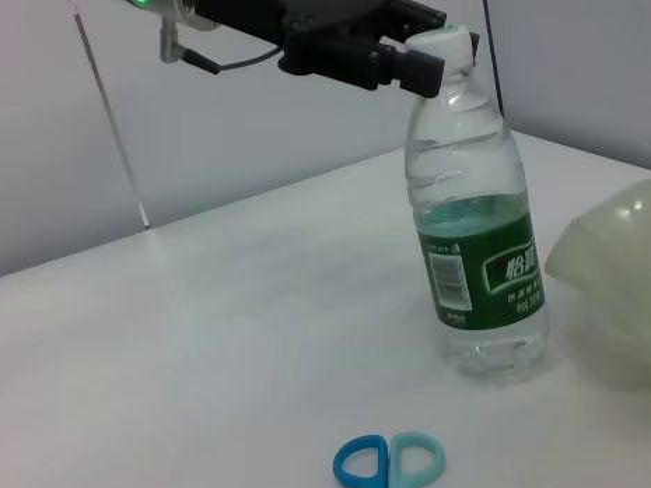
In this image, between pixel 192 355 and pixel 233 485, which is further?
pixel 192 355

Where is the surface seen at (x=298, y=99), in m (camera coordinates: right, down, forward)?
(-0.027, -0.149, 0.870)

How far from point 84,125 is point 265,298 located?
0.320 m

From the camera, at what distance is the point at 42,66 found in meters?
0.791

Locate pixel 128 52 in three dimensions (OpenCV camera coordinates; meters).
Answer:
(-0.187, -0.182, 0.808)

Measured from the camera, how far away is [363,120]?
0.897 meters

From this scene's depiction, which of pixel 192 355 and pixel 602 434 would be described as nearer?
pixel 602 434

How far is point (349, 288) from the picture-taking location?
59.3 cm

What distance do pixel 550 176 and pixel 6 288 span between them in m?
0.481

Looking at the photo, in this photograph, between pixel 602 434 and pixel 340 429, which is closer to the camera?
pixel 602 434

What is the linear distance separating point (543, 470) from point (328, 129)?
22.41 inches

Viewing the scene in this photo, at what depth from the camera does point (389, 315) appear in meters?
0.543

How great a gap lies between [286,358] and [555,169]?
1.072 feet

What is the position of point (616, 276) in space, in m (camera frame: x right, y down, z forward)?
(0.163, 0.018, 0.475)

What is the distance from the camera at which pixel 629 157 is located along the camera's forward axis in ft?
2.445

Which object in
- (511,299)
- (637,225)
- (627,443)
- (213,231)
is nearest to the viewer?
(627,443)

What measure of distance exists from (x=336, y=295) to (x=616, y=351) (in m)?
0.203

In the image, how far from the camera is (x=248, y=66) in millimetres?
844

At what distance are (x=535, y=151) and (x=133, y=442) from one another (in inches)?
18.39

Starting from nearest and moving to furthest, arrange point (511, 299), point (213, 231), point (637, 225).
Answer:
point (511, 299) < point (637, 225) < point (213, 231)

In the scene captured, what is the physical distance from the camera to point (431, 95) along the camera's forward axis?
406 millimetres

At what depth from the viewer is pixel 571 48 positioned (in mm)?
772

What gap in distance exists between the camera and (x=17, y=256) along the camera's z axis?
841 millimetres
